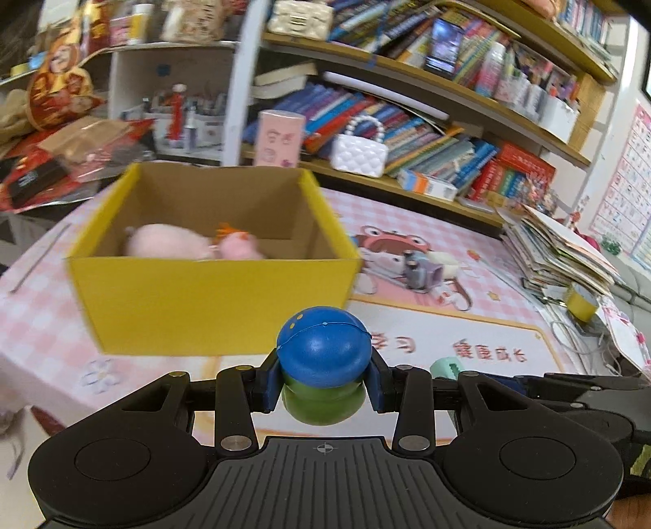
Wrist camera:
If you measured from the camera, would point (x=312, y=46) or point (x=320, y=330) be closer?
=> Point (x=320, y=330).
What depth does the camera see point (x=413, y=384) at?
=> 3.5 inches.
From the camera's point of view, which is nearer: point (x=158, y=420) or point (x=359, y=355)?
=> Point (x=158, y=420).
